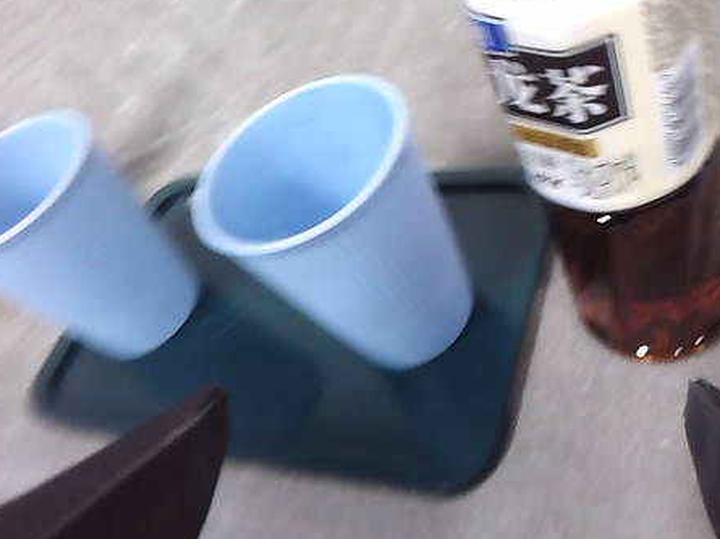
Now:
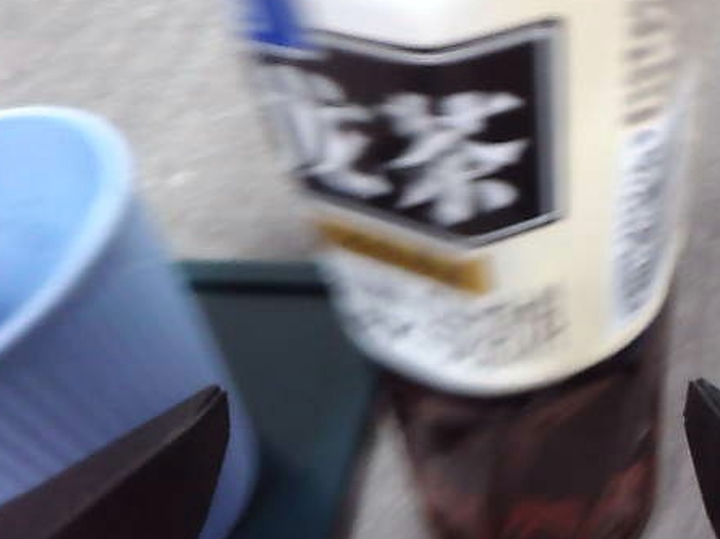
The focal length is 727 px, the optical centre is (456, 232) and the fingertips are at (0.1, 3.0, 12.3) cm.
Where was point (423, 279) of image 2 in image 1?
[565, 153]
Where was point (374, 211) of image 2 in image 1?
[541, 120]
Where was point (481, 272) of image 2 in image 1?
[592, 146]
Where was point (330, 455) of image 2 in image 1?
[519, 291]
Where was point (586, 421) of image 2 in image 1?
[667, 237]
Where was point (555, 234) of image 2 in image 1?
[628, 125]
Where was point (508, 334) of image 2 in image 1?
[611, 179]
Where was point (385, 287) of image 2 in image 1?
[548, 159]
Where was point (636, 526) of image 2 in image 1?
out of view
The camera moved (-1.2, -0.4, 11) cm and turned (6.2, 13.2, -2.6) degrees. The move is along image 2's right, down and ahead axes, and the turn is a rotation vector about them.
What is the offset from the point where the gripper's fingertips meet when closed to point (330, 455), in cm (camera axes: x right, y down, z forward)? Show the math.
Match in image 1: (519, 291)
Lens distortion: small
Corrected for the turn = (519, 291) rotated by (-6.2, -13.2, 2.6) degrees = (346, 371)
Parallax in y = 371 - 455 = -84 px
Pixels from centre = 371 - 232 = 139 px
Depth = (focal length * move down - pixels from centre * move ahead) / parallax = (727 * (-0.4) - 139 * 11) / (-84) = (-290.8 - 1529) / (-84) = -1819.8 / (-84) = 21.7 cm
Right of the camera = (x - centre x) * depth / focal length = (330 - 456) * 21.7 / 727 = -3.8 cm
Down from the camera = (y - centre y) * depth / focal length = (455 - 232) * 21.7 / 727 = 6.7 cm
From the fingertips = (right, down, depth) - fingertips = (-3.8, 6.7, 21.7) - (0.1, 3.0, 12.3) = (-3.9, 3.7, 9.4) cm
If I closed now, would that point be between the fingertips? no
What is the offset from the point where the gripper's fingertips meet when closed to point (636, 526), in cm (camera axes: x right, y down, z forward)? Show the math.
Match in image 1: out of view, so can't triangulate
Estimated depth ~ 18.6 cm
Right of the camera = (x - centre x) * depth / focal length = (636 - 456) * 18.6 / 727 = 4.6 cm
Down from the camera = (y - centre y) * depth / focal length = (526 - 232) * 18.6 / 727 = 7.5 cm
From the fingertips = (right, down, depth) - fingertips = (4.6, 7.5, 18.6) - (0.1, 3.0, 12.3) = (4.5, 4.5, 6.3) cm
If I closed now, would that point be between the fingertips? no
